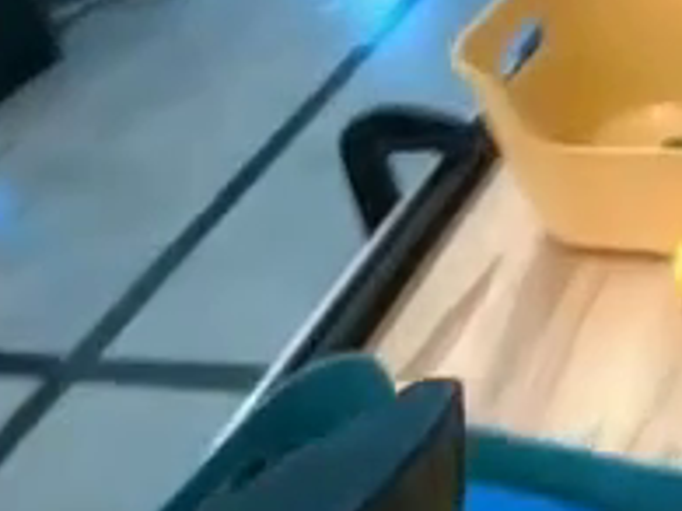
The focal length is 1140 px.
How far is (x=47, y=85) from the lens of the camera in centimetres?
375.0

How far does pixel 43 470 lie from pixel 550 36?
165.6 cm

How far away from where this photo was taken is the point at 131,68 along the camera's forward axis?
366.5 cm

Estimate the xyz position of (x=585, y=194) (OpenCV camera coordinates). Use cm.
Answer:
(12.6, -3.2, 57.5)

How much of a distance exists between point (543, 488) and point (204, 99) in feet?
9.70

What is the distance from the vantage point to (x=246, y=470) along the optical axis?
0.46 metres

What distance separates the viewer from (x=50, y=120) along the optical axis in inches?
137.46

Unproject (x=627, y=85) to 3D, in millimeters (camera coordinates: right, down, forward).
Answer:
(180, -107, 694)

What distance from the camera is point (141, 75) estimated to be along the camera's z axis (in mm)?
3609

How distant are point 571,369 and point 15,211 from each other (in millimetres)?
2675

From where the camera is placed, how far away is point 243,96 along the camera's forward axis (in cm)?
324.2

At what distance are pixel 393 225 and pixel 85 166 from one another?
8.484 feet

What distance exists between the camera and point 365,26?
3.44m

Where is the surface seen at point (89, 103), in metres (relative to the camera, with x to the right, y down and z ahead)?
(-0.691, -0.441, 3.536)

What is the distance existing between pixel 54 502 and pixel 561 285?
5.221ft

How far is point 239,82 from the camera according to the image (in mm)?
3346

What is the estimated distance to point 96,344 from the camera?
2.41 metres
